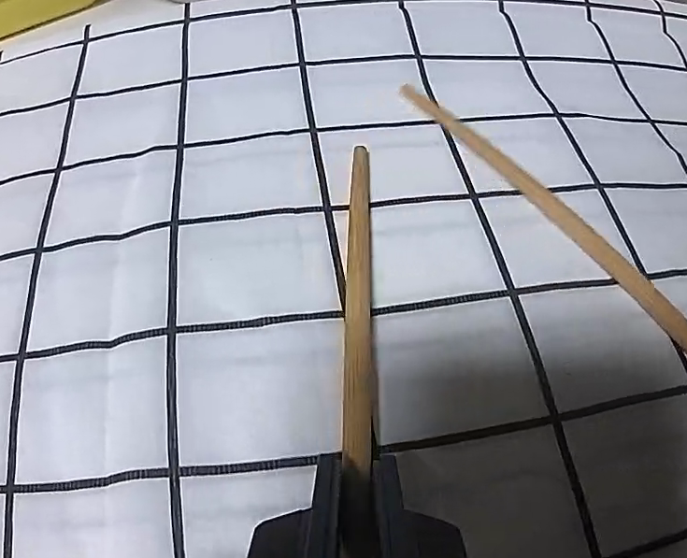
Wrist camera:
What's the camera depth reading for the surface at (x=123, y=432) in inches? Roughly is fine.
5
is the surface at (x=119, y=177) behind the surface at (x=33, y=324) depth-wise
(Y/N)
Y
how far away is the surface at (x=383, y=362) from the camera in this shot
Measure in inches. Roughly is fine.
6
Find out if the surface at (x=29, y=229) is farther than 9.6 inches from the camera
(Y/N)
N
